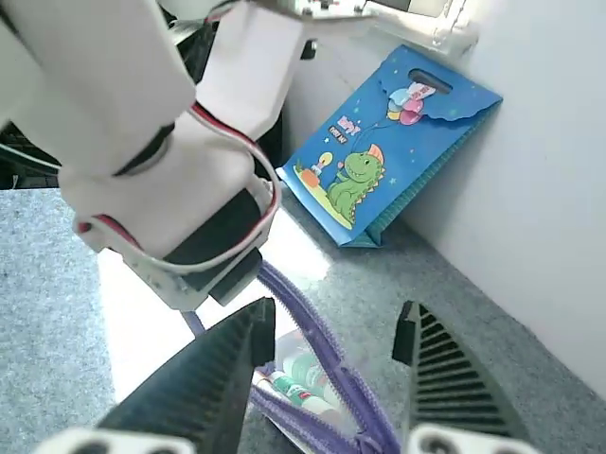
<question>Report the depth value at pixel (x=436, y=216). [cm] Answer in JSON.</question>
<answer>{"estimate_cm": 58.7}</answer>
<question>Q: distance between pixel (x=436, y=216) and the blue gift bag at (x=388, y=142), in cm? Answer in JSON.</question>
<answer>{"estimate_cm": 13.0}</answer>
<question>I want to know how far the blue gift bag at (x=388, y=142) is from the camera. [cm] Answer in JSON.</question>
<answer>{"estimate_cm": 53.1}</answer>
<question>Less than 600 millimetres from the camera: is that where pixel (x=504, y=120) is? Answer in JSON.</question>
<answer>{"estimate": true}</answer>
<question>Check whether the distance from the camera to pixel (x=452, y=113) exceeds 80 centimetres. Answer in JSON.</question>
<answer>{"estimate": false}</answer>
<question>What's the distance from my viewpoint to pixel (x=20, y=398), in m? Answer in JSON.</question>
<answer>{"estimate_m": 0.308}</answer>
